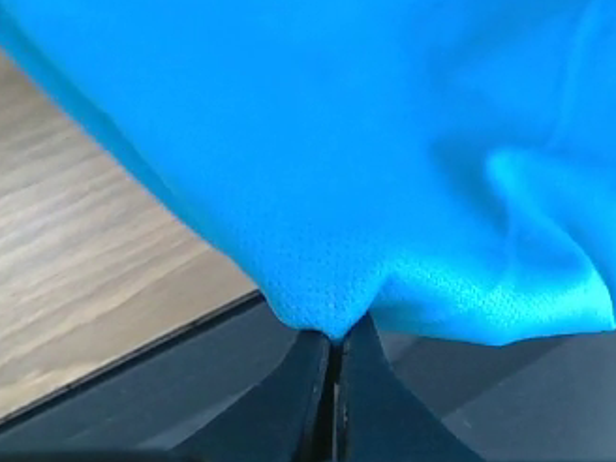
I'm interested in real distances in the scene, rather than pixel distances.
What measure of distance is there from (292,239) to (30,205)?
21.1 centimetres

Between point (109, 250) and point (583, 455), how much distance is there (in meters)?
0.352

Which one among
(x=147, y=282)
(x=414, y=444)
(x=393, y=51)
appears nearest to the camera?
(x=414, y=444)

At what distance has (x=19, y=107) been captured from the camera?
0.309 metres

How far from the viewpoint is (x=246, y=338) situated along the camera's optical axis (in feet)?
1.236

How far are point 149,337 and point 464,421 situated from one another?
8.00 inches

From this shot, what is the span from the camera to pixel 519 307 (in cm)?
14.3

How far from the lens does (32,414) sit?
0.349 m

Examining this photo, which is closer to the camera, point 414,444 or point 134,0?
point 414,444

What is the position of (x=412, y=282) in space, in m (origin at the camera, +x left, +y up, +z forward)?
(-0.020, -0.010, 0.136)

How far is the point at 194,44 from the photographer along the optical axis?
25.6 cm

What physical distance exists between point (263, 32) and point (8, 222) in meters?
0.140

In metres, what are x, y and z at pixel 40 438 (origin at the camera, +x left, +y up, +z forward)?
(0.124, -0.097, 0.352)

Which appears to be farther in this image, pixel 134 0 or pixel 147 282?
pixel 147 282

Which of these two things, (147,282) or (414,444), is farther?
(147,282)

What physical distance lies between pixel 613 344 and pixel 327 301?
40.3 cm

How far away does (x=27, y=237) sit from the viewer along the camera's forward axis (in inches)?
12.76

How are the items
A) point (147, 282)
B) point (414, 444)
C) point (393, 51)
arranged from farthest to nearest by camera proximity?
point (147, 282) → point (393, 51) → point (414, 444)

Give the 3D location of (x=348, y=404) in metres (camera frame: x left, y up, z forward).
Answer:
(-0.005, -0.022, 0.094)

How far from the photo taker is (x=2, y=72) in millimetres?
303

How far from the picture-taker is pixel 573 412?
47.9 cm

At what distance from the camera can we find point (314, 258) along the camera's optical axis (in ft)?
0.448

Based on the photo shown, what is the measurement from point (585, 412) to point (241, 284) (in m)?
0.267
